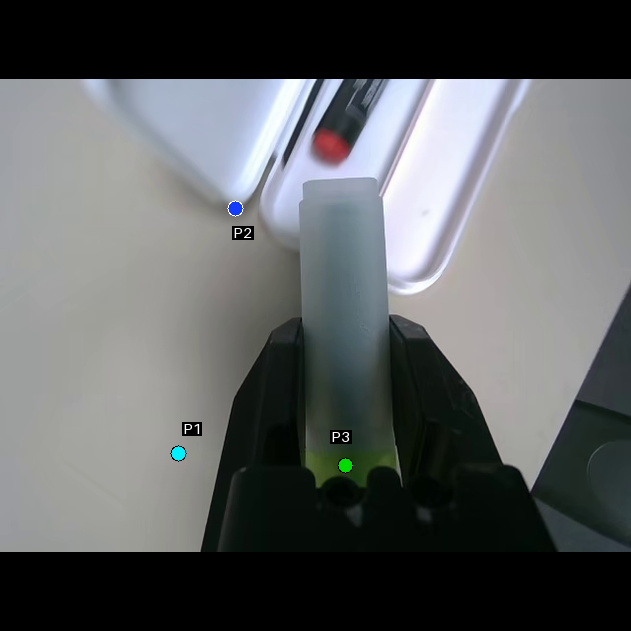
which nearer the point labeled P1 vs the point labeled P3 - The point labeled P3
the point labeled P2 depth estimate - 18 centimetres
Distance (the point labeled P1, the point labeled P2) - 11 centimetres
